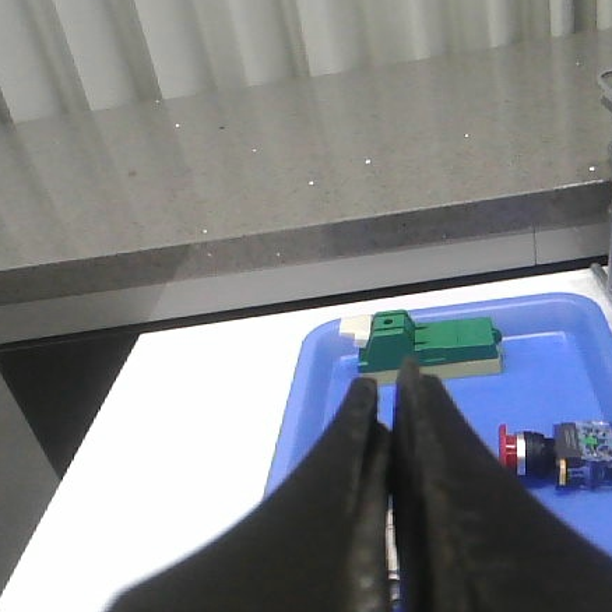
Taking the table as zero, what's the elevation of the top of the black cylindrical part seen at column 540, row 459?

33 millimeters

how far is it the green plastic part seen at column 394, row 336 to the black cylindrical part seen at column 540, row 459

159 millimeters

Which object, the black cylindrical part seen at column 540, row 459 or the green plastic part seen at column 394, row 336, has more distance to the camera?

The green plastic part

